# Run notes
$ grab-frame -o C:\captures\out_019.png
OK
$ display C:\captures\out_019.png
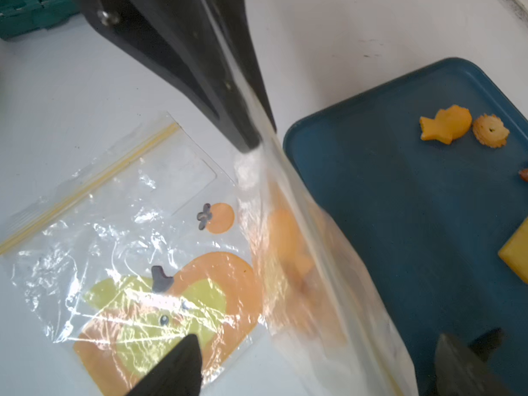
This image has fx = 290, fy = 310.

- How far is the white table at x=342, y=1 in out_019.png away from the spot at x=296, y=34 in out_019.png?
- 9.2 centimeters.
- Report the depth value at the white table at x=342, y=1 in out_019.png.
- 38.2 centimeters.
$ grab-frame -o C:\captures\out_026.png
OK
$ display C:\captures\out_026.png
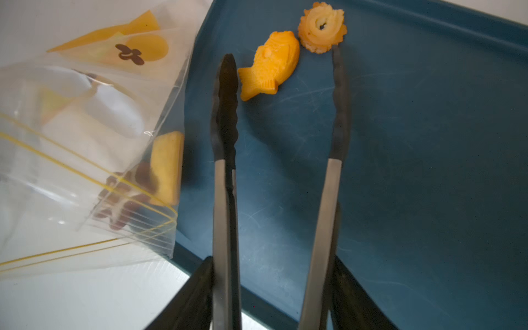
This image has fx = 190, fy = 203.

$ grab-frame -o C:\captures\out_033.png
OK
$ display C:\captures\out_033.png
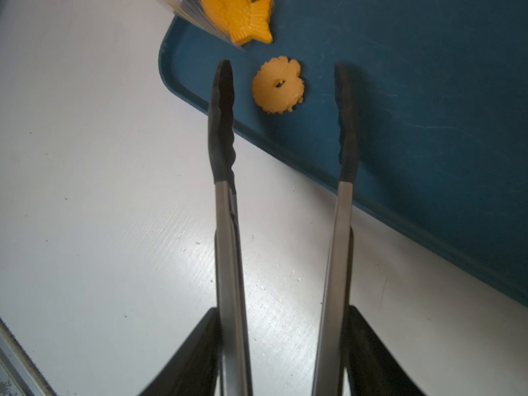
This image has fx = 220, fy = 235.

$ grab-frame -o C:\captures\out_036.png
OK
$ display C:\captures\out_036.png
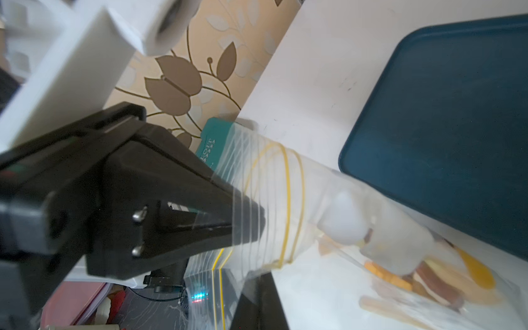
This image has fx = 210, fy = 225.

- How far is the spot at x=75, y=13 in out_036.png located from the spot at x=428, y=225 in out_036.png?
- 35.6 centimeters.
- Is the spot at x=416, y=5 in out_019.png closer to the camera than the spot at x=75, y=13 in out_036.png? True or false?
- False.
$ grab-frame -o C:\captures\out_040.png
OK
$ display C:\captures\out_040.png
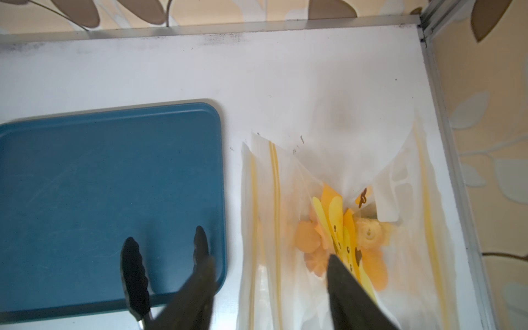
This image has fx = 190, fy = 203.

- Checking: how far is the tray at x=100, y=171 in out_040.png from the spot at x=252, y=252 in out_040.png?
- 26.6 centimeters.
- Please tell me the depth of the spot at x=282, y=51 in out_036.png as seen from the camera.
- 60.8 centimeters.
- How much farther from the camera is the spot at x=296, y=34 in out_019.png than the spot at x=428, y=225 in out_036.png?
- 9.4 centimeters.
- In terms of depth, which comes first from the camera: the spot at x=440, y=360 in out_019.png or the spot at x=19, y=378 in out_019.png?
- The spot at x=440, y=360 in out_019.png.
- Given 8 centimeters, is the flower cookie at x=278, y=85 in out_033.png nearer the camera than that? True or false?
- False.
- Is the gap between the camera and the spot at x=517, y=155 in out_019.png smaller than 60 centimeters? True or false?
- True.
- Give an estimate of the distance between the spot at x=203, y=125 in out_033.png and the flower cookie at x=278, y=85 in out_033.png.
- 7.1 centimeters.
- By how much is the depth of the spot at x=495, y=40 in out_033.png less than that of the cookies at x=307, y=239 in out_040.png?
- 12.7 centimeters.
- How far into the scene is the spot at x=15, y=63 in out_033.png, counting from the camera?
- 26.7 centimeters.
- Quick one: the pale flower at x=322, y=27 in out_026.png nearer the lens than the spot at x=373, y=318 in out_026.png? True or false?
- False.
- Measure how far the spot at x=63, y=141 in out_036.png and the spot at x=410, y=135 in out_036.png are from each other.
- 37.2 centimeters.
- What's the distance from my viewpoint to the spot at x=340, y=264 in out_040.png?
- 8.6 centimeters.
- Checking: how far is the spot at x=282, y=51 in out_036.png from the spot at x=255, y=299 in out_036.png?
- 64.0 centimeters.
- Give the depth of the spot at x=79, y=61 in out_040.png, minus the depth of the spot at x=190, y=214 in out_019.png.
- 5.3 centimeters.
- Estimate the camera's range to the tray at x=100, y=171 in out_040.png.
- 29.1 centimeters.
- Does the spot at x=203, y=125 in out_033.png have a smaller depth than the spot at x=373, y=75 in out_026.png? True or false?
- False.
